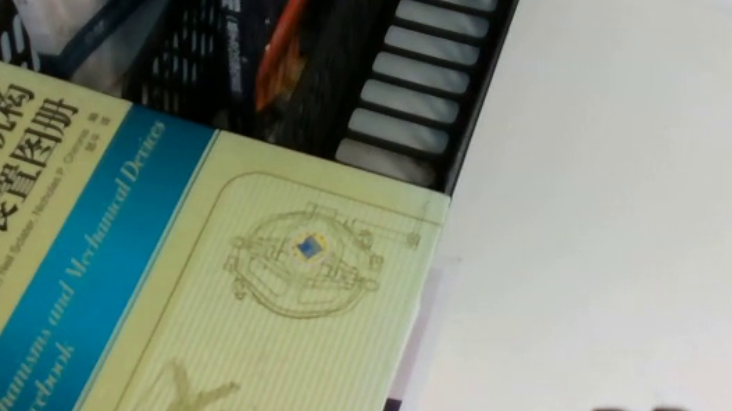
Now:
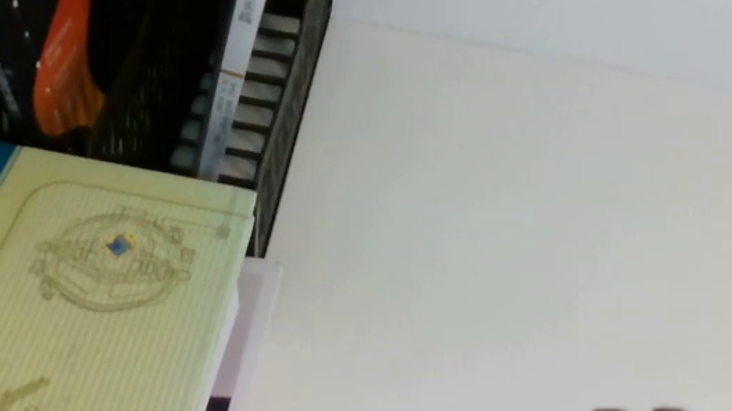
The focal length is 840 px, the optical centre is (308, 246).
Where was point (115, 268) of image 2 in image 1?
[305, 272]
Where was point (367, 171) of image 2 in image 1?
[560, 150]
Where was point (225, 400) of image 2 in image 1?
[396, 402]
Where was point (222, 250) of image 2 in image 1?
[412, 261]
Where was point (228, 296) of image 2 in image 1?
[416, 313]
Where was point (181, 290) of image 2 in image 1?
[369, 303]
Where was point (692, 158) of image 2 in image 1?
out of view
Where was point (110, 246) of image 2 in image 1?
[300, 247]
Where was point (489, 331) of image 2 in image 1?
[679, 343]
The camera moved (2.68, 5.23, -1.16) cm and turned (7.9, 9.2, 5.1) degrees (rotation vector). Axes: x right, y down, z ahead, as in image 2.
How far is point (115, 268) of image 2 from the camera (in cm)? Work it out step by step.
In image 1: (305, 272)
Lens distortion: small
Without the rotation = (305, 272) rotated by (-7.9, -9.2, -5.1) degrees = (176, 397)
Disparity in y = 397 - 268 = 129 px
Pixels from centre = 397 - 246 = 151 px
Depth = (focal length * move down - pixels from centre * move ahead) / disparity = (840 * 5.23 - 151 * (-1.16)) / 129 = (4393.2 - (-175.16)) / 129 = 4568.36 / 129 = 35.4 cm
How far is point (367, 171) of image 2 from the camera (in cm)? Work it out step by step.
In image 1: (560, 150)
Lens distortion: small
Without the rotation = (560, 150) rotated by (-7.9, -9.2, -5.1) degrees = (413, 252)
Disparity in y = 252 - 171 = 81 px
Pixels from centre = 252 - 246 = 6 px
Depth = (focal length * move down - pixels from centre * move ahead) / disparity = (840 * 5.23 - 6 * (-1.16)) / 81 = (4393.2 - (-6.96)) / 81 = 4400.16 / 81 = 54.3 cm
